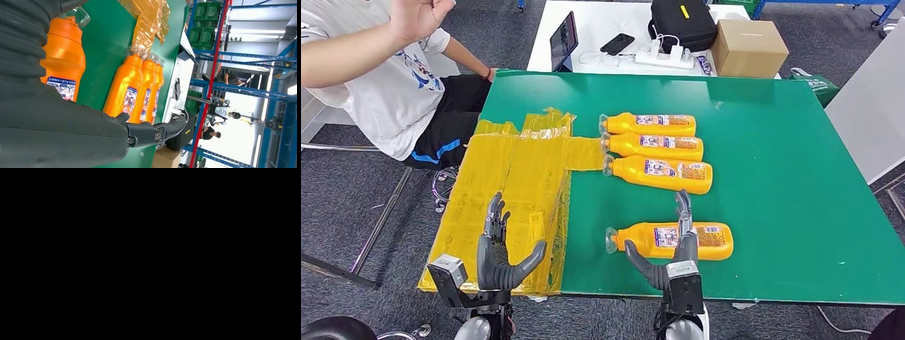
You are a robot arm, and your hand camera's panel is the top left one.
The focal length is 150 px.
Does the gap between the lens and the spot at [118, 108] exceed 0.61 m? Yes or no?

no

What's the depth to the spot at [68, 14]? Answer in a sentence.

The distance from the camera to the spot at [68, 14] comes out to 0.226 m.

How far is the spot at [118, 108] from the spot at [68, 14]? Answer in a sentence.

Measured point to point, the spot at [118, 108] and the spot at [68, 14] are 0.239 m apart.

